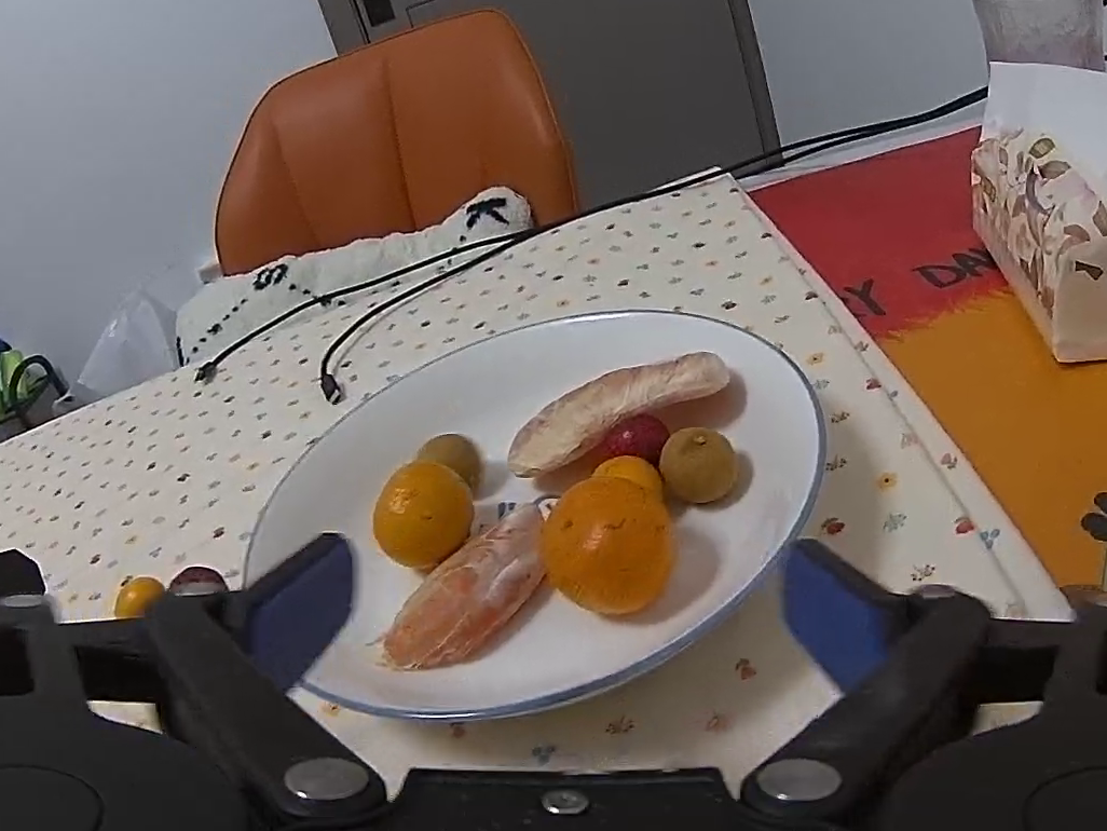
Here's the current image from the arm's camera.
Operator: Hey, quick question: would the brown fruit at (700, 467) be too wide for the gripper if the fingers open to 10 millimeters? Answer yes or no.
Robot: yes
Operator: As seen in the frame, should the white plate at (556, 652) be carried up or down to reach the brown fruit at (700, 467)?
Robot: up
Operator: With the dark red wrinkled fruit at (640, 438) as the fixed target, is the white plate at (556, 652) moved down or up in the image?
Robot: up
